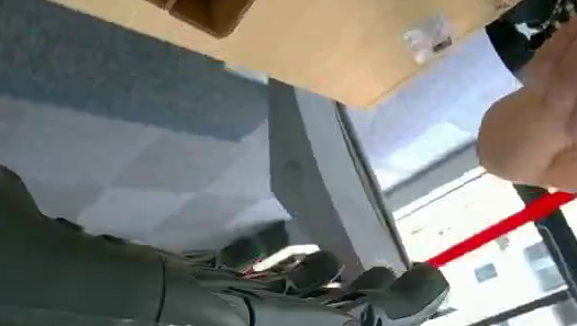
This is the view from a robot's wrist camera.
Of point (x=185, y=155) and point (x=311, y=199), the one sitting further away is point (x=185, y=155).
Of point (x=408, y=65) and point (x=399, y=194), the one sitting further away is point (x=399, y=194).
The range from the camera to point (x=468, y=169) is 3.39m.
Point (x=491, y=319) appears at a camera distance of 3.17m.
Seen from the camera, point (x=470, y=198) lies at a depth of 3.53m.
